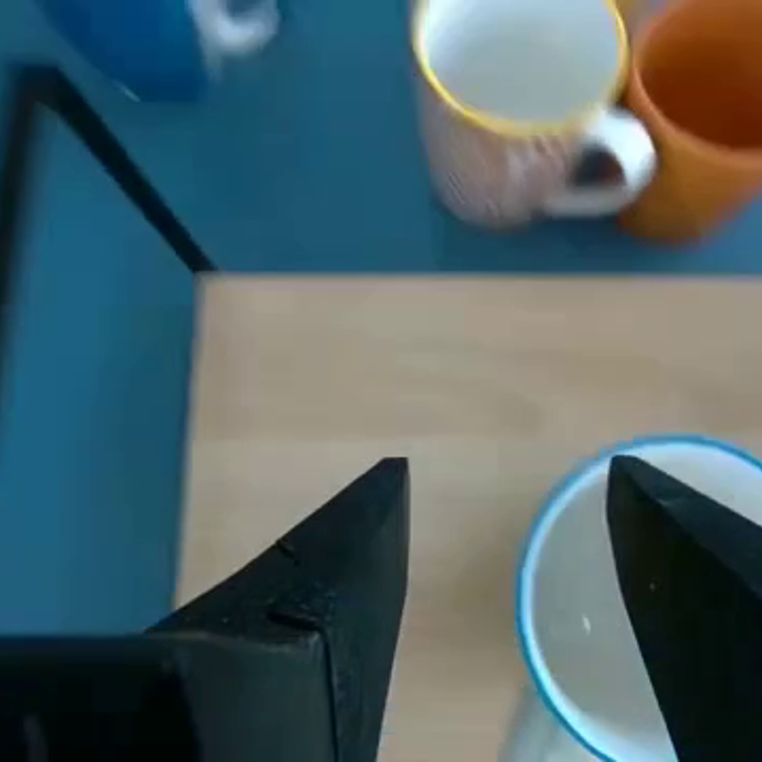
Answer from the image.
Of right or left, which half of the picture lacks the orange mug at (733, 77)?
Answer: Left.
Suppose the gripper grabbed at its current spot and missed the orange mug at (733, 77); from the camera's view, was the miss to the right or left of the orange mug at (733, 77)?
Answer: Left.
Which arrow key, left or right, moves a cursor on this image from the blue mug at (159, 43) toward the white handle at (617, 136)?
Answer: Right.
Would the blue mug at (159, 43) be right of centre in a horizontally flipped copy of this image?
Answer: Yes.
